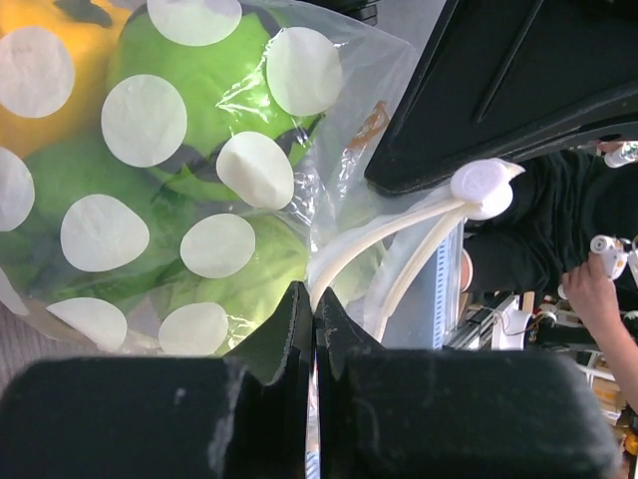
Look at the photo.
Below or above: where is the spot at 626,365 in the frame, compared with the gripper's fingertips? Below
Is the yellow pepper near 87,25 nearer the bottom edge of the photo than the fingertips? No
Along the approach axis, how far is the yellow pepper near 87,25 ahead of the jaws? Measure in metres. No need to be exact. Approximately 0.05 m
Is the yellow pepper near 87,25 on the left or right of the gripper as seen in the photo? Left
